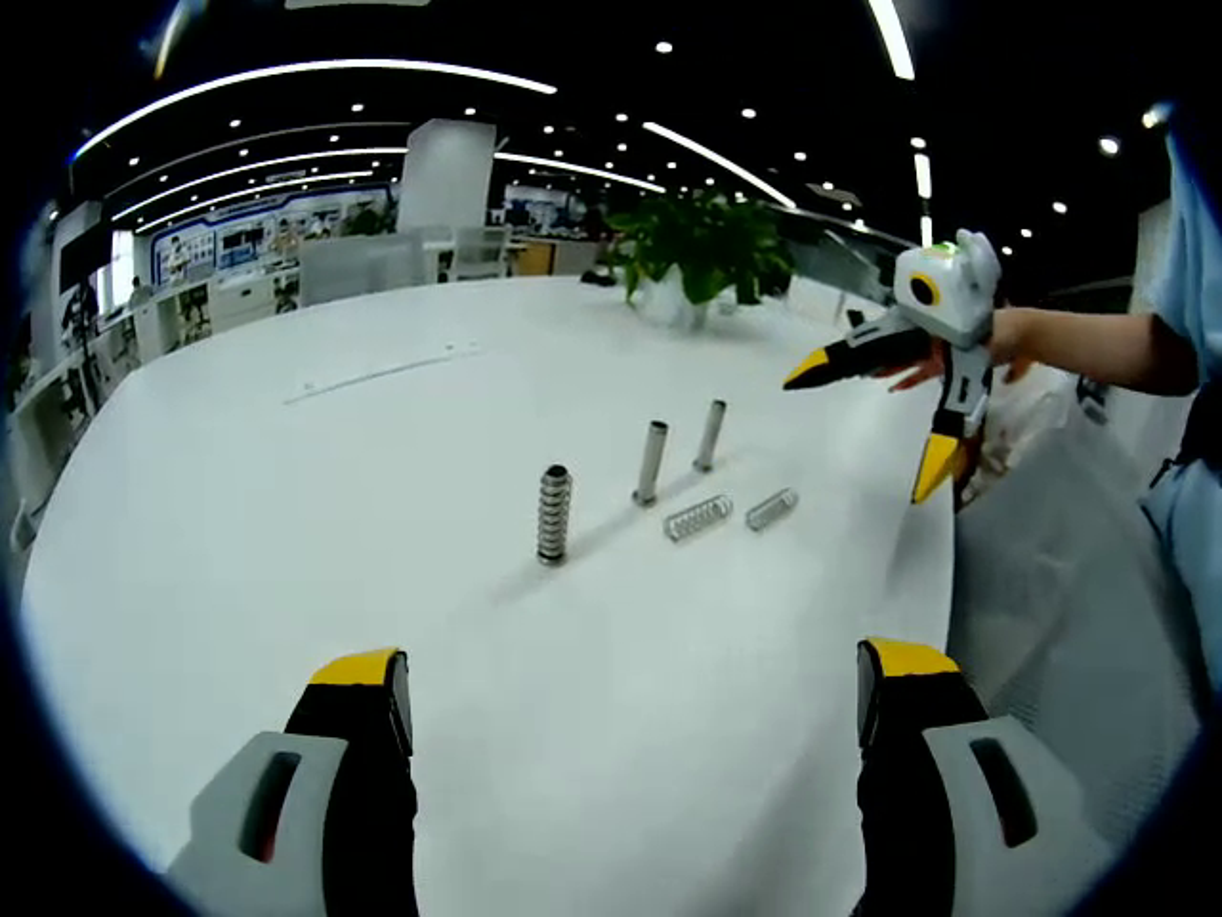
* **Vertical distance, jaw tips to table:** 6.1 centimeters
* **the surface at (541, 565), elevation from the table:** 0.0 centimeters
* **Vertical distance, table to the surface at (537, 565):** 0.0 centimeters
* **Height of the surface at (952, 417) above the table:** 11.7 centimeters
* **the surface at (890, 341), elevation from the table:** 14.1 centimeters
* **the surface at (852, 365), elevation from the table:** 10.8 centimeters
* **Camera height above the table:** 17.0 centimeters
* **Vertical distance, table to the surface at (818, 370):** 9.5 centimeters
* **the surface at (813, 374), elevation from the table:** 8.9 centimeters
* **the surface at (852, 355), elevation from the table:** 11.7 centimeters
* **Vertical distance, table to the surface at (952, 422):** 11.5 centimeters
